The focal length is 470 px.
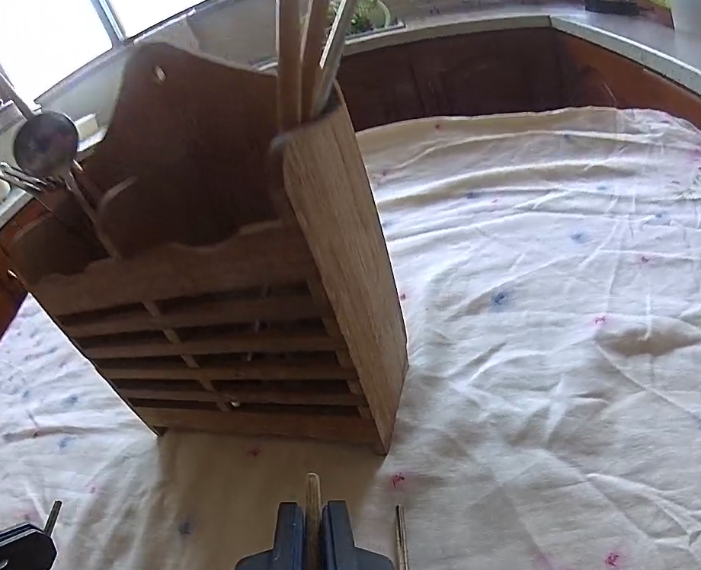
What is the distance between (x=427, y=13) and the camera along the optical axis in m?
1.262

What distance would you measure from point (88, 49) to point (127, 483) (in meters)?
2.159

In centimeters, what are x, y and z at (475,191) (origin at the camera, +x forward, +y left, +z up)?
(36.1, -9.9, 7.7)

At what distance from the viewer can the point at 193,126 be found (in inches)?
7.28

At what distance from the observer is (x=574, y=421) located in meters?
0.182

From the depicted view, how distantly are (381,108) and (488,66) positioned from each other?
0.945 feet

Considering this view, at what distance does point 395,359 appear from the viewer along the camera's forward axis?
21.3cm

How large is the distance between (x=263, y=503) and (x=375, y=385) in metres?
0.075

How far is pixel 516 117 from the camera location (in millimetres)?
420

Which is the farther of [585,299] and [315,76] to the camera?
[585,299]

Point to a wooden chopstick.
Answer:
[312,493]

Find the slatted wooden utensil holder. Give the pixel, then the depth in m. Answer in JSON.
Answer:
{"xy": [236, 344], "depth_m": 0.174}

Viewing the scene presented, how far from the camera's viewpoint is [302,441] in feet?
0.698

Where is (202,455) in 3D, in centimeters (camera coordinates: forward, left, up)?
(22.2, 7.7, -8.6)

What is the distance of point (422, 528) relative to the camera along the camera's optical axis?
0.536 ft

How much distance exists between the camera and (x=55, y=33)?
5.322ft

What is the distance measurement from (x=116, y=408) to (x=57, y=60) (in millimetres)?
2196

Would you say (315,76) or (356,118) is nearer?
(315,76)

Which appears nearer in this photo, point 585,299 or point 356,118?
point 585,299
